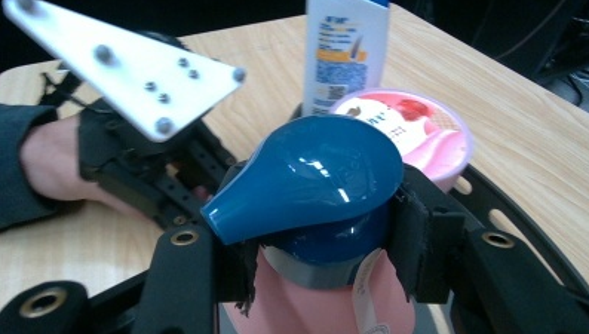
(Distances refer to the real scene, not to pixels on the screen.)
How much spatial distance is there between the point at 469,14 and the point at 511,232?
4.526ft

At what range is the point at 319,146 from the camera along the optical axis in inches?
3.23

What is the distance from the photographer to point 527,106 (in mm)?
365

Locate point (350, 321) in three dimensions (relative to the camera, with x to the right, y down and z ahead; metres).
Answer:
(0.017, 0.047, 0.097)

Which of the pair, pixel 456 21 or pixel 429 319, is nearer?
pixel 429 319

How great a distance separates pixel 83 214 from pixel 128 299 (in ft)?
0.75

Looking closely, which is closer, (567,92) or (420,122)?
(420,122)

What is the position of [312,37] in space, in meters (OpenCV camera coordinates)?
(0.012, -0.089, 0.223)

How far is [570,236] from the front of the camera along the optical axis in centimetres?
24.7

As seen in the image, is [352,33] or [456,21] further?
[456,21]

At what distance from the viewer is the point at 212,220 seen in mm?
74

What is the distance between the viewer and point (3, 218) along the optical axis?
220 mm

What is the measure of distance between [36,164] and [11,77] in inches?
10.85

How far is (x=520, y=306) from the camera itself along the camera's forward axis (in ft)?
0.17

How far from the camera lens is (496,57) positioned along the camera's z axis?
1328 mm

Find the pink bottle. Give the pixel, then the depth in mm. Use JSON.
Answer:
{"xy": [324, 305], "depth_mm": 94}

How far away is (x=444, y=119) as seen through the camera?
0.23 m

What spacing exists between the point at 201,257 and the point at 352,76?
0.20 meters
